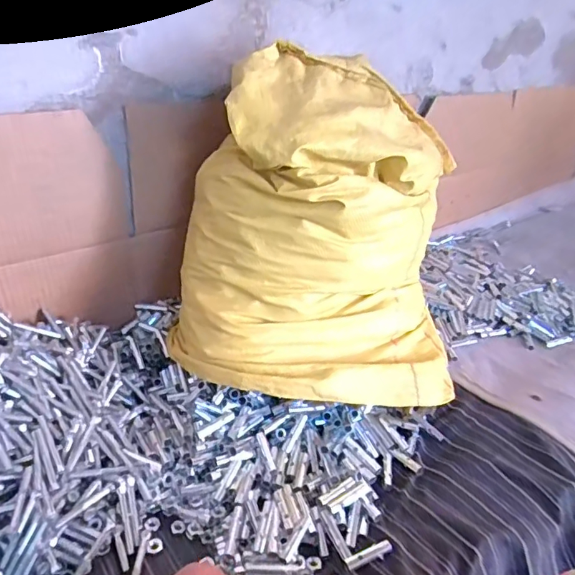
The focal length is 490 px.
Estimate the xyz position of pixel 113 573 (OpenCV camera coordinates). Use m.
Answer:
(-0.143, 0.236, 0.408)

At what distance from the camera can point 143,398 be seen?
0.560 meters

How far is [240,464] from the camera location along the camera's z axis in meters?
0.487

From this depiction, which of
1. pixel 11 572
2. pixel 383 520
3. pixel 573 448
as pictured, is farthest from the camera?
pixel 573 448

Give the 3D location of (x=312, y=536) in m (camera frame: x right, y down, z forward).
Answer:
(0.022, 0.222, 0.442)

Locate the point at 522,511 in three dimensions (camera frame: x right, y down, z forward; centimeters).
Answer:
(23.0, 21.9, 48.3)

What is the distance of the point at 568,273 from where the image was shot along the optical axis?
96.9 centimetres

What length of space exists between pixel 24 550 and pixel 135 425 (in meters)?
0.148

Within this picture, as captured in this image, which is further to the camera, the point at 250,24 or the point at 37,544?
the point at 250,24

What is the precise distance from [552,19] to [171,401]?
0.958 meters

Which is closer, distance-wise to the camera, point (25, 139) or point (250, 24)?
point (25, 139)

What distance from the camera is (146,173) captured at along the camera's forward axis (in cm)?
59.3

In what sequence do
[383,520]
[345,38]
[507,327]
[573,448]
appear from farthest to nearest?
[507,327], [345,38], [573,448], [383,520]

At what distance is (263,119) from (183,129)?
17.2 cm

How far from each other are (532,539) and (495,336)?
1.135 ft

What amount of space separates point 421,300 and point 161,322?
1.121 ft

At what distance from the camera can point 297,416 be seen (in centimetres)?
53.8

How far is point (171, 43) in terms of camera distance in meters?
0.549

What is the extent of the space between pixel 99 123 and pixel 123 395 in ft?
0.993

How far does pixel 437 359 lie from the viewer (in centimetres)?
61.2

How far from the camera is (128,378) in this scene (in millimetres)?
562

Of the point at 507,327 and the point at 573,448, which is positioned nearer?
the point at 573,448

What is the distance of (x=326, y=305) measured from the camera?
0.551m
